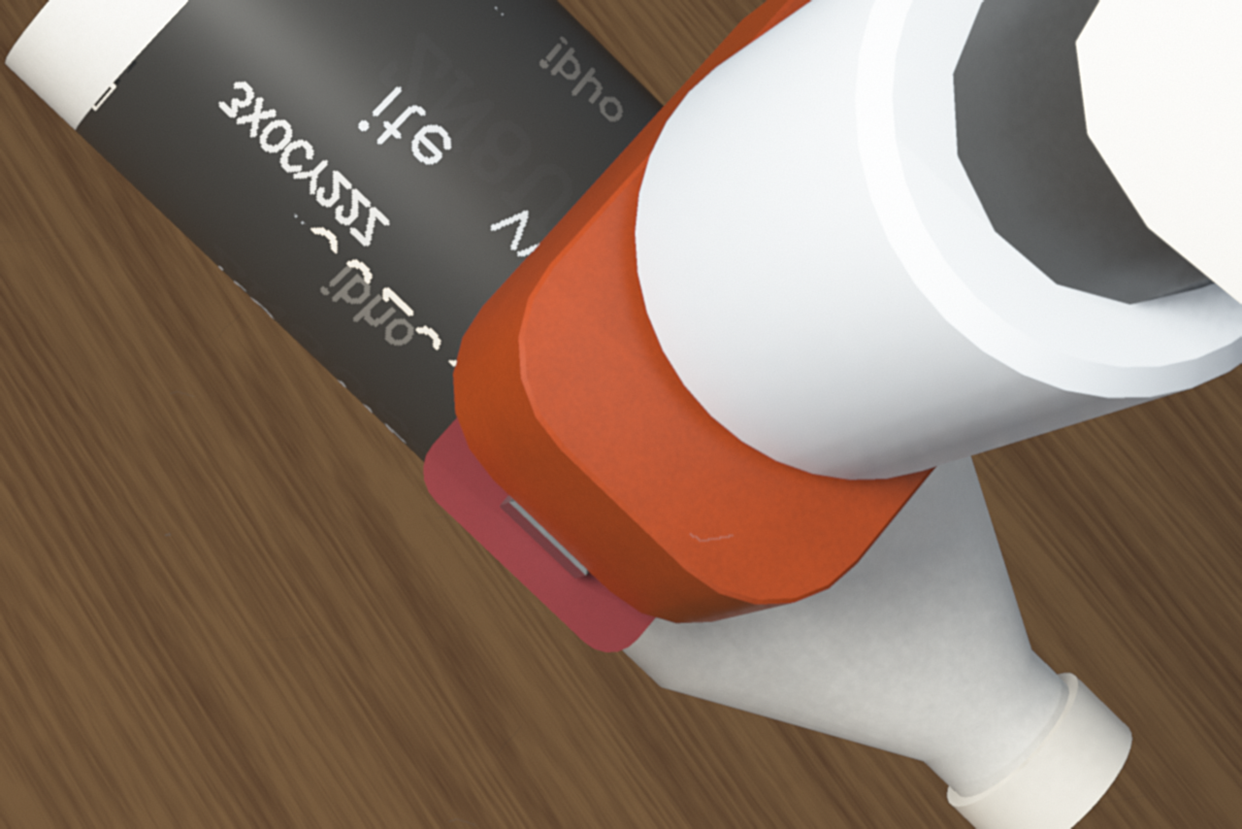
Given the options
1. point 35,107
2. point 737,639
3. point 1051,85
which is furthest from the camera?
point 35,107

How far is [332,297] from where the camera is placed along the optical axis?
47.5 cm

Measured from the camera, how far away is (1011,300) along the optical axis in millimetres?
341

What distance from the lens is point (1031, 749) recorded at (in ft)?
1.658

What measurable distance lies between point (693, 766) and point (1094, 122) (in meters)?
1.151

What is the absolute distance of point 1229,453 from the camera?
150.5 centimetres

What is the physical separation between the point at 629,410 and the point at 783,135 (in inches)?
2.34

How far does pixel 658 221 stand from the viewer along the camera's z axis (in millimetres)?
401

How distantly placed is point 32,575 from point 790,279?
45.70 inches

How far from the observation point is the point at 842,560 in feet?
1.362

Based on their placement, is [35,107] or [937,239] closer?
[937,239]

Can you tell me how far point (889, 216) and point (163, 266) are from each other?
1.267 meters

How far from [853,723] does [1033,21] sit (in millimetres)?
199

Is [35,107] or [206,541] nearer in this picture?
[206,541]

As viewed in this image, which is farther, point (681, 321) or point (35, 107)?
point (35, 107)

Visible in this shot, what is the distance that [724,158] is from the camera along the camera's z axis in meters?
0.380

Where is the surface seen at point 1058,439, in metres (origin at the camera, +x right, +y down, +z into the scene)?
(0.214, 0.012, 1.511)

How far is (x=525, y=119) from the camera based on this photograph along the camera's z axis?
18.46 inches

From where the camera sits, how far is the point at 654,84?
1.635 meters

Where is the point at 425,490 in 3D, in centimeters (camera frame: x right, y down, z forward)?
(-9.5, 3.7, 150.3)

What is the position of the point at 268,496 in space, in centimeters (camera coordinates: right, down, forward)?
(-17.2, 4.0, 150.3)

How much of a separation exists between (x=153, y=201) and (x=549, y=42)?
0.068 meters

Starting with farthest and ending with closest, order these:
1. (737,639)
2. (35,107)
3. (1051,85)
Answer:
(35,107)
(737,639)
(1051,85)
